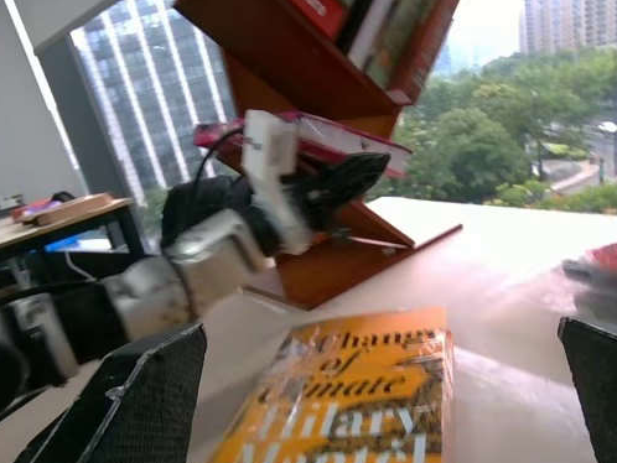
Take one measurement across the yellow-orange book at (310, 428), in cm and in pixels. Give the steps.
Actual span ≈ 13.5 cm
Opposite edges: (229, 428), (450, 428)
Apparent span = 450 − 229 = 221 px
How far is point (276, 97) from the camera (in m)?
0.600
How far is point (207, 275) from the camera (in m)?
0.351
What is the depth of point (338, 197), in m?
0.397
